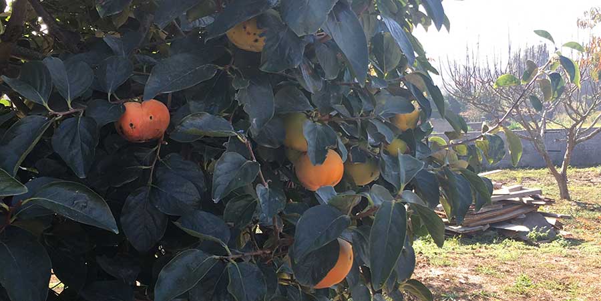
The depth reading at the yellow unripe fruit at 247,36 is 109.9 centimetres.
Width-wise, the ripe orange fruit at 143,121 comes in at 8.6 centimetres.
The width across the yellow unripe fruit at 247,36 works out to 5.7 centimetres.
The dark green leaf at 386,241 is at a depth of 97.0 centimetres.
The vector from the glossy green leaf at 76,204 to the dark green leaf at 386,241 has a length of 41.4 centimetres.
